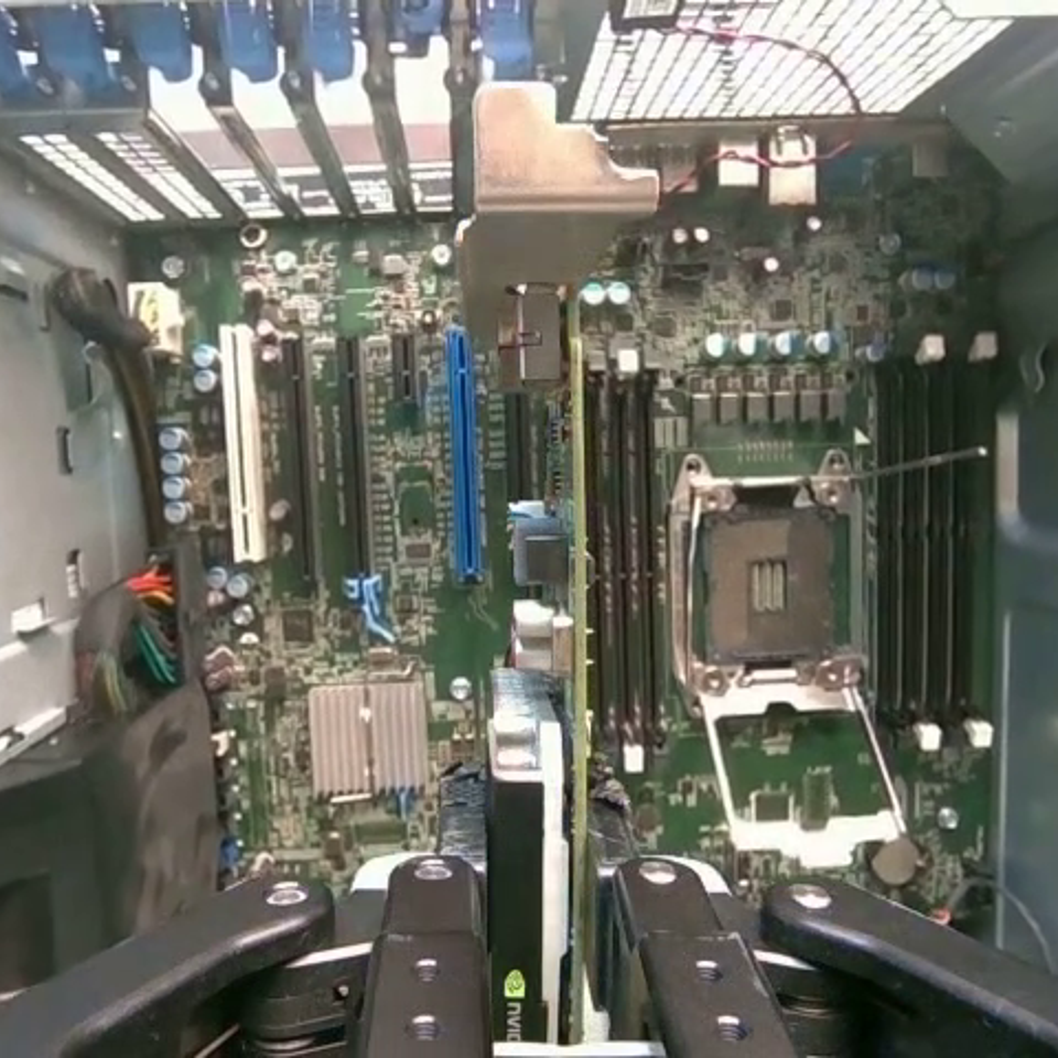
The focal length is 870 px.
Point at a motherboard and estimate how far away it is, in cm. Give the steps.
Location: (781, 417)
Endpoints: (202, 537), (989, 528)
Apparent size = √((989 − 202)² + (537 − 528)²) = 787 px
True size ≈ 30.5 cm
Depth = focal length × true size / apparent size = 870 × 30.5 / 787 = 33.7 cm
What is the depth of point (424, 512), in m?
0.333
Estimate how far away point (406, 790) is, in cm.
34.0
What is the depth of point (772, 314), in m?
0.330
